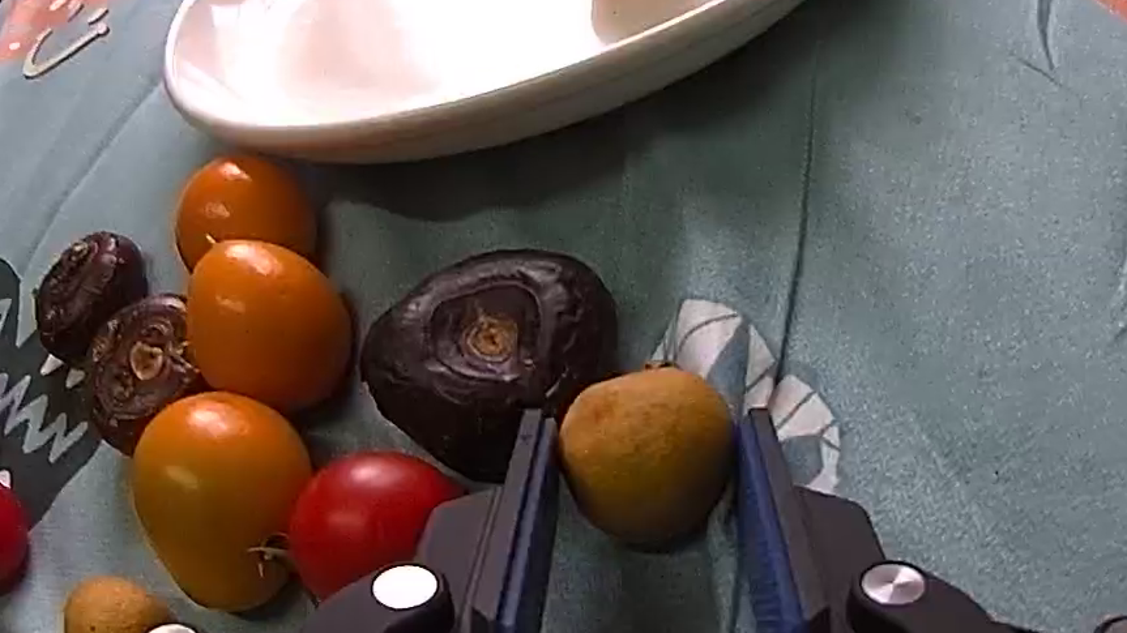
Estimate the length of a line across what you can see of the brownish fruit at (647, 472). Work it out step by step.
True span ≈ 2.8 cm
Endpoints: (647, 367), (647, 551)
Apparent span = 551 - 367 = 184 px
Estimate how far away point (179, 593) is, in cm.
13.8
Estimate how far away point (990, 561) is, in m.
0.11
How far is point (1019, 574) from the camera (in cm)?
10.3
